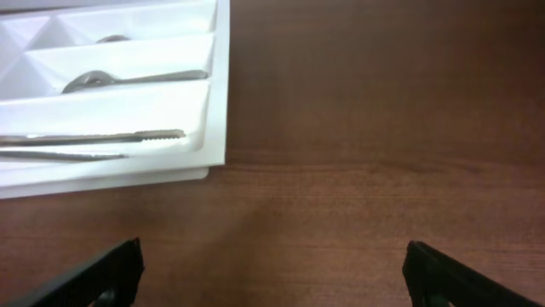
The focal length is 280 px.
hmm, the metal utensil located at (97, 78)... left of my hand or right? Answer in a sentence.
The side of the gripper that the metal utensil located at (97, 78) is on is the left.
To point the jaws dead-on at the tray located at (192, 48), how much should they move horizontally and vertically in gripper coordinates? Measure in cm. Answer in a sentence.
To line the gripper up with the tray located at (192, 48) in its own frame, it should move 10.3 centimeters to the left and 4.6 centimeters up.
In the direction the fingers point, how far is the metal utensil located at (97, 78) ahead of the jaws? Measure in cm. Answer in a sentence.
To be level with the metal utensil located at (97, 78), the gripper must still advance 30.3 centimeters.
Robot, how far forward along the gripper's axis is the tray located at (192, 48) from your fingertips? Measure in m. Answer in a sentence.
The forward offset of the tray located at (192, 48) from the gripper's fingertips along the tool axis is 0.306 meters.
